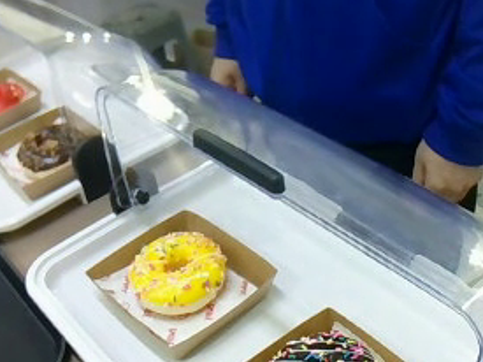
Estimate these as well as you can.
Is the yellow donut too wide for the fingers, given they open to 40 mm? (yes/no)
Yes
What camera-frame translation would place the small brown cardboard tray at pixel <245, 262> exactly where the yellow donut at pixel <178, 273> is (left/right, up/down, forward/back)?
Left by 62 mm / down by 10 mm / back by 17 mm
